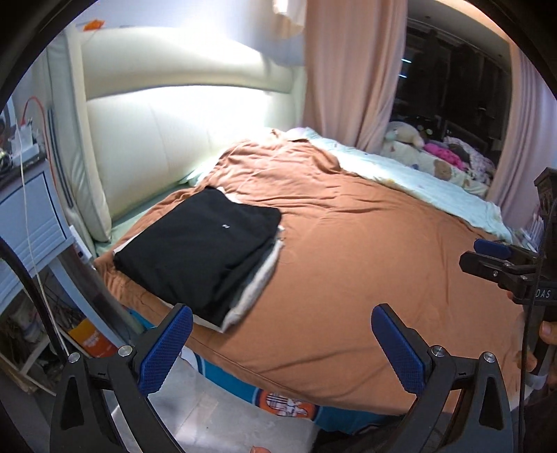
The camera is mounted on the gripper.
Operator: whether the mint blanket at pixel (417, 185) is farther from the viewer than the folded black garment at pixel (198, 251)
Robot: yes
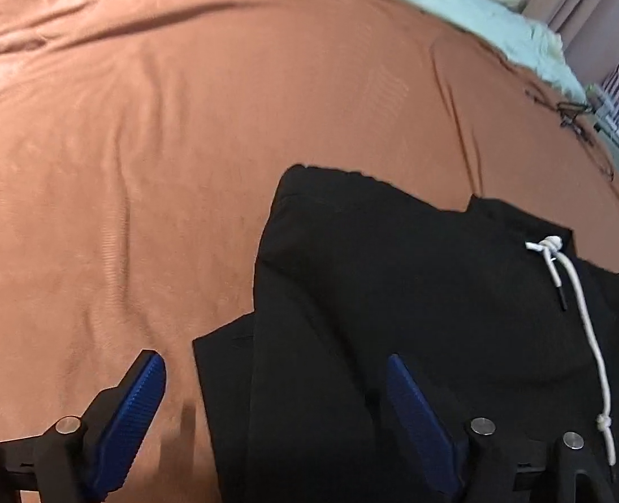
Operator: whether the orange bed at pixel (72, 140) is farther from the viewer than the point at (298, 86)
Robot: no
